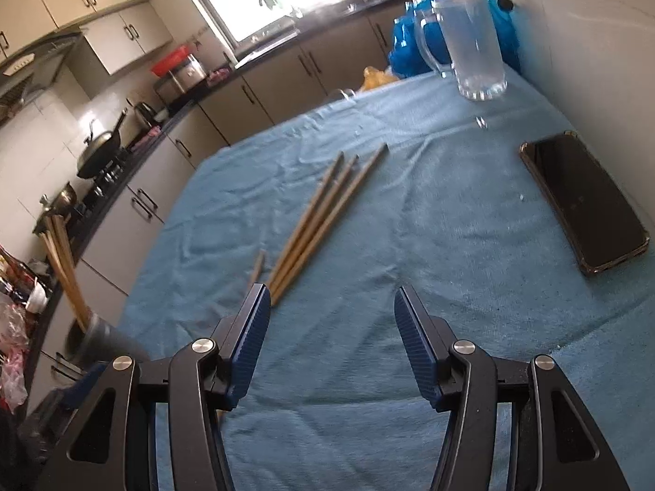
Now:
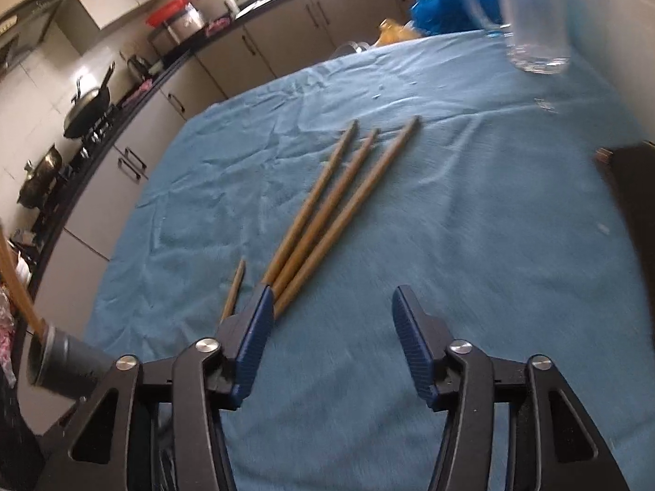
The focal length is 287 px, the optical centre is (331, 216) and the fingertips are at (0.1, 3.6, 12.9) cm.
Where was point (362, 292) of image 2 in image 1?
[348, 258]
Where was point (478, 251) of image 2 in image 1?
[425, 223]
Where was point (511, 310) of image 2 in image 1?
[450, 256]
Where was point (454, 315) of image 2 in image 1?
[409, 262]
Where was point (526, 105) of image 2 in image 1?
[467, 124]
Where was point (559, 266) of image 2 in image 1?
[486, 225]
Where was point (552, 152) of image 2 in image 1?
[484, 154]
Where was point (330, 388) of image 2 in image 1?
[329, 323]
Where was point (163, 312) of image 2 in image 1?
[195, 301]
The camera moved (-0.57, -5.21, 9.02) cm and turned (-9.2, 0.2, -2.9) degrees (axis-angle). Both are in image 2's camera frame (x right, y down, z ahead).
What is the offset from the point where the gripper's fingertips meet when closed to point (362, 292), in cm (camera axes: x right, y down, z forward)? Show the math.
Same point in image 1: (348, 258)
Lens distortion: small
With the camera's turn undone = (348, 258) rotated by (9.2, -0.2, 2.9) degrees = (346, 212)
Shift in y = 212 − 292 = -80 px
Pixels from centre = 212 − 216 = -4 px
Depth = (focal length × move down − pixels from centre × move ahead) / shift = (287 × (-5.21) − (-4) × 9.02) / (-80) = (-1495.27 − (-36.08)) / (-80) = -1459.19 / (-80) = 18.2 cm
Right of the camera ≈ 2.1 cm
Down from the camera ≈ 5.0 cm
Offset = (right, down, depth) − fingertips = (2.1, 5.0, 18.2) − (0.1, 3.6, 12.9) = (2.0, 1.4, 5.3) cm
Between the fingers? no
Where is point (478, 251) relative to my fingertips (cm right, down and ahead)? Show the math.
Same point in image 1: (425, 223)
Lens distortion: large, but it mostly cancels out here
With the camera's turn undone = (425, 223) rotated by (9.2, -0.2, 2.9) degrees = (425, 181)
Shift in y = 181 − 251 = -70 px
Pixels from centre = 181 − 216 = -35 px
Depth = (focal length × move down − pixels from centre × move ahead) / shift = (287 × (-5.21) − (-35) × 9.02) / (-70) = (-1495.27 − (-315.7)) / (-70) = -1179.57 / (-70) = 16.9 cm
Right of the camera ≈ 9.7 cm
Down from the camera ≈ 2.3 cm
Offset = (right, down, depth) − fingertips = (9.7, 2.3, 16.9) − (0.1, 3.6, 12.9) = (9.6, -1.3, 4.0) cm
Between the fingers? no
